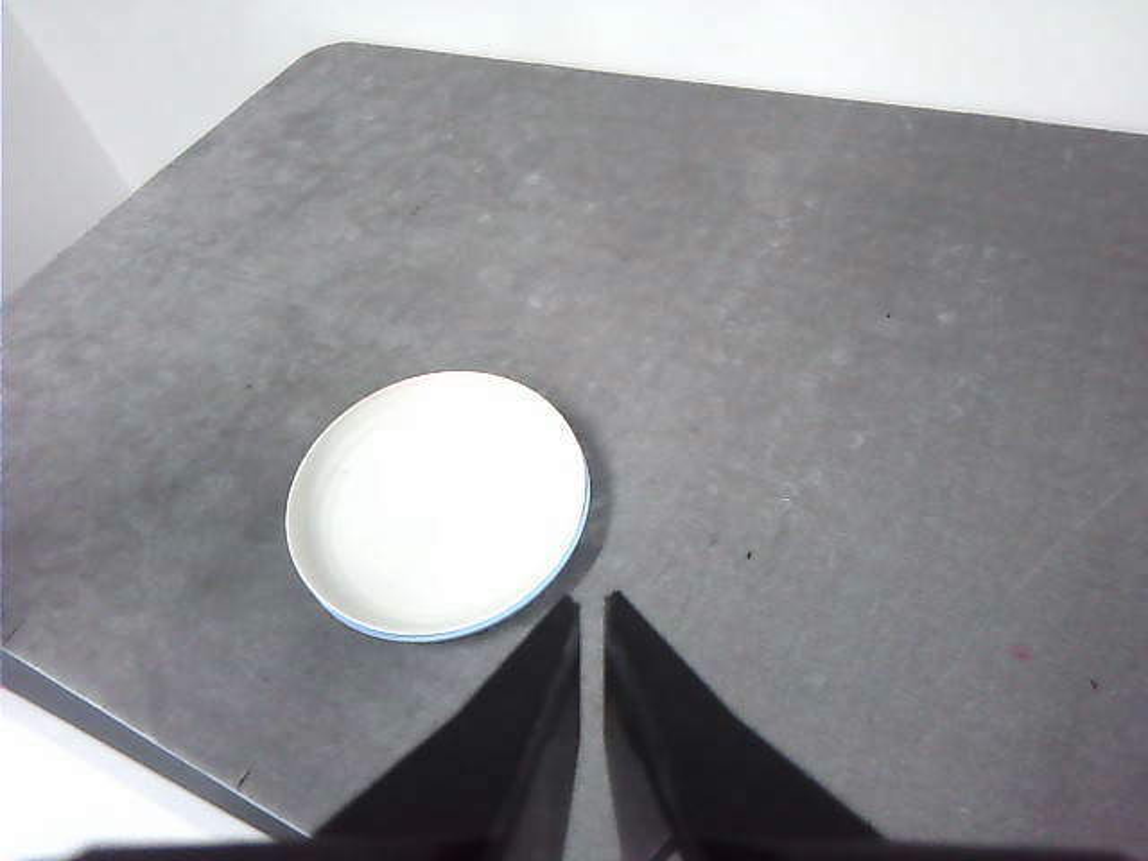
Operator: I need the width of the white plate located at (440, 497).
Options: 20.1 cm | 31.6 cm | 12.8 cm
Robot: 20.1 cm
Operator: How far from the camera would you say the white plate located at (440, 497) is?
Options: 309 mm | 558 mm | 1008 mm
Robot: 558 mm
